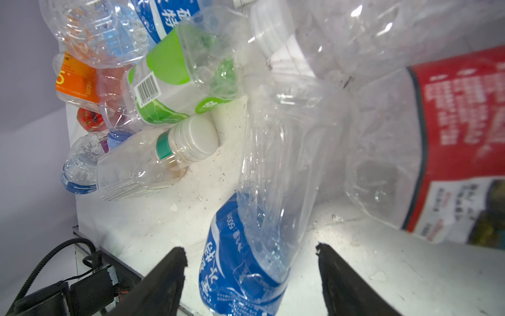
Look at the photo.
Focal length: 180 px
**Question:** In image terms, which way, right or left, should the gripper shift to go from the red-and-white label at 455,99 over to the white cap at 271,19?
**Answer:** left

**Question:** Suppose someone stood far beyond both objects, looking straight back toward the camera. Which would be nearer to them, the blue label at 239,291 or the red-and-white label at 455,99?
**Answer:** the blue label

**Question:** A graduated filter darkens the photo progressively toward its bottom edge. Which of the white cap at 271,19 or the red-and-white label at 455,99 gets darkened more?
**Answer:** the red-and-white label

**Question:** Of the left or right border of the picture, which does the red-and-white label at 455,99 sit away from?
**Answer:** left

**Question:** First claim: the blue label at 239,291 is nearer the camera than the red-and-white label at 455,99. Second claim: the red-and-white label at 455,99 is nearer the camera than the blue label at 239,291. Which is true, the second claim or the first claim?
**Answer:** the second claim

